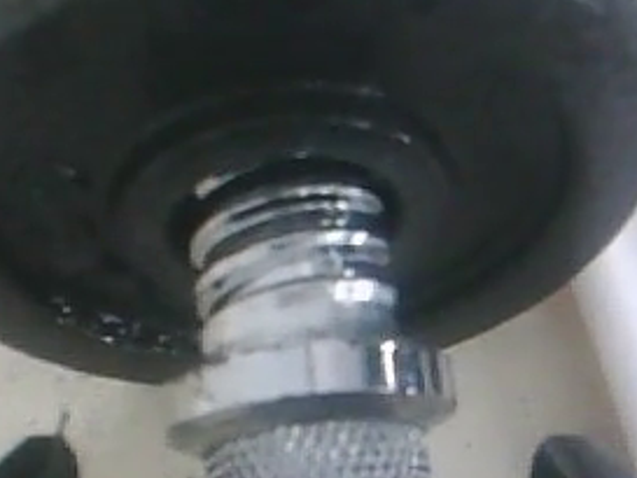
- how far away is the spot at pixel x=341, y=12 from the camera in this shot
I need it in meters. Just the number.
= 0.098
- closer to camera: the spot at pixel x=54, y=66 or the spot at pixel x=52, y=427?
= spot at pixel x=54, y=66
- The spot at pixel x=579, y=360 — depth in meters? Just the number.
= 0.183
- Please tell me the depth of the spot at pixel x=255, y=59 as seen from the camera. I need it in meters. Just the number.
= 0.101
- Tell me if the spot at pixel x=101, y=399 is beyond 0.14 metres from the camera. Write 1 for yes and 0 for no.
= 1
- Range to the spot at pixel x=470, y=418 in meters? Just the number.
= 0.180
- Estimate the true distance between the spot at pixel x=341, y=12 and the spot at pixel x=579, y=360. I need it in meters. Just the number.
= 0.102
